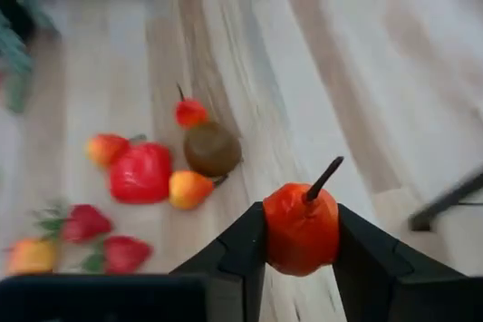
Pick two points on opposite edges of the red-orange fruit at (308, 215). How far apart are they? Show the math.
True size: about 2.3 cm
Edge pixels: (265, 214), (338, 217)
Size in pixels = sqrt((338 - 265)^2 + (217 - 214)^2) = 73 px
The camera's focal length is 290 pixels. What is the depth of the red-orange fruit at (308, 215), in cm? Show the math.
Depth = focal length * true size / size in pixels = 290 * 2.3 / 73 = 9.1 cm
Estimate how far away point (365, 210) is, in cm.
24.4
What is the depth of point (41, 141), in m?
0.290
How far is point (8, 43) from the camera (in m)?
0.308
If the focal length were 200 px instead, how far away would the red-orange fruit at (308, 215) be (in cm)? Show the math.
Depth = focal length * true size / size in pixels = 200 * 2.3 / 73 = 6.3 cm
